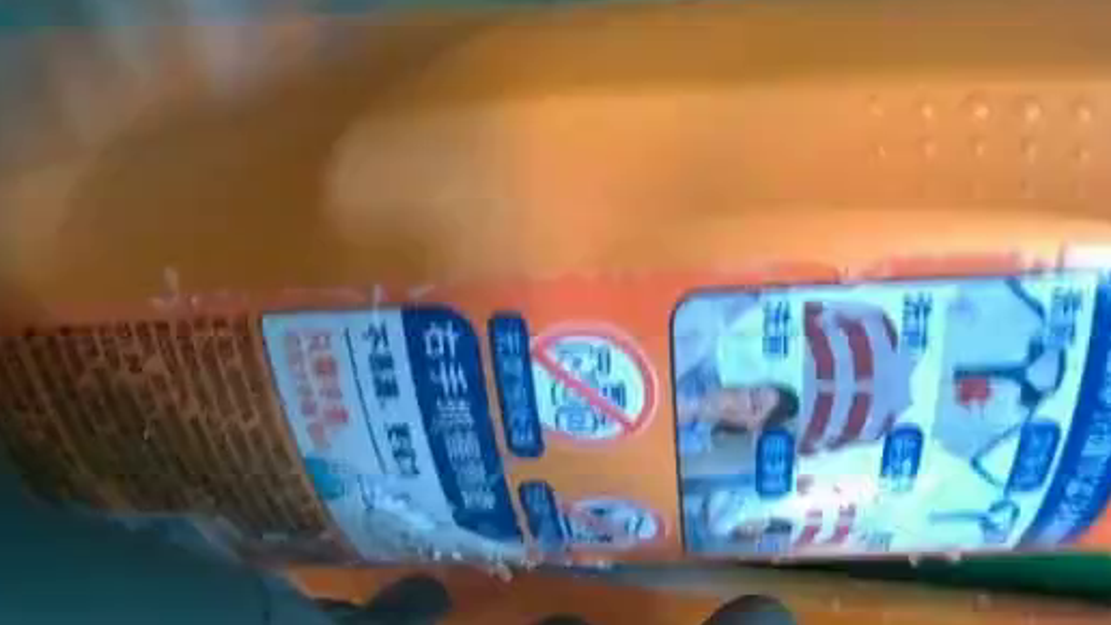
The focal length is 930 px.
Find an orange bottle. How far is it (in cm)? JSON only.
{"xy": [939, 266], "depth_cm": 10.3}
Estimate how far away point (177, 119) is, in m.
0.111
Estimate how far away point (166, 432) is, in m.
0.127
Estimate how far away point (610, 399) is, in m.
0.115
